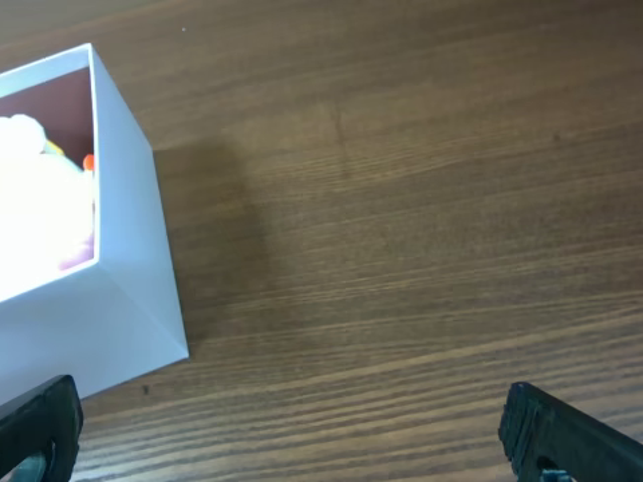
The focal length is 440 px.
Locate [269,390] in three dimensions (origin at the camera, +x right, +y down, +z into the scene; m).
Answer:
(-0.026, 0.074, 0.213)

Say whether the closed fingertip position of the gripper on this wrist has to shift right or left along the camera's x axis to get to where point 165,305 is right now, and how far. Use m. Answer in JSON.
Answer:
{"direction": "left", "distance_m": 0.076}

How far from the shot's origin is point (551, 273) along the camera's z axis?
231 millimetres

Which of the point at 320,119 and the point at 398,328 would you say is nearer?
the point at 398,328

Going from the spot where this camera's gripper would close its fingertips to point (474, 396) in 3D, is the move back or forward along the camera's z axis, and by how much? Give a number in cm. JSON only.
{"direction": "forward", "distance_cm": 10.4}

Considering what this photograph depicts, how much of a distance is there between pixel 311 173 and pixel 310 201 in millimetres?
26

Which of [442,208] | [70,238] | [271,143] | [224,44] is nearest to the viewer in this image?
[70,238]

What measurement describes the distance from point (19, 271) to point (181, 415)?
0.336 feet

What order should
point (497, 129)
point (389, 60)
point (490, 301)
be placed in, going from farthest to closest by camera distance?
point (389, 60) → point (497, 129) → point (490, 301)

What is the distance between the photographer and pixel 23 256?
7.71 inches

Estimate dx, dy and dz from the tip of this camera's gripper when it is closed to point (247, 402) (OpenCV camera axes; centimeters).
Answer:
(-3.1, 4.5, 11.6)

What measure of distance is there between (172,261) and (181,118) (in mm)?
150

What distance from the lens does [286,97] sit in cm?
35.8

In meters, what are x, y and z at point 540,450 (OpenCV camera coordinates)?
(0.042, 0.040, 0.085)

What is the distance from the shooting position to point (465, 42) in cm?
36.8

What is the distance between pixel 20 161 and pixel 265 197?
14.3 cm

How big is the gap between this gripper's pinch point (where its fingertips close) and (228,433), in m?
0.13

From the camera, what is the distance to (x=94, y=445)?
8.18 inches

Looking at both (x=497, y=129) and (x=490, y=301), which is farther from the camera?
(x=497, y=129)

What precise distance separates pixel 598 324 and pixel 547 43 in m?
0.24

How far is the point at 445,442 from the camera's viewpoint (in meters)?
0.19

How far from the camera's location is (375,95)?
1.121 feet

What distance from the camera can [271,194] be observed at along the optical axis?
0.961 ft

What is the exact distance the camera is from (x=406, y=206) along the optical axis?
270 mm

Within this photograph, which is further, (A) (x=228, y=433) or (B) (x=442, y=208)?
(B) (x=442, y=208)

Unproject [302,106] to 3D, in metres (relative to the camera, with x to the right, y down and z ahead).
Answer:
(-0.016, -0.108, 0.347)

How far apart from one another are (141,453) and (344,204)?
0.18 meters
